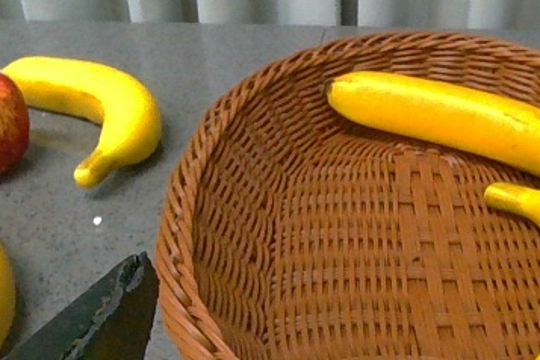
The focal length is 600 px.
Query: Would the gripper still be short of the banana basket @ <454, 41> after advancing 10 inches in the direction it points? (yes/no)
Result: Yes.
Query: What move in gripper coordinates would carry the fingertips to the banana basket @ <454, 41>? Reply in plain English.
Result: The gripper should go 3.0 inches to the right, 3.5 inches down and 12.8 inches forward.
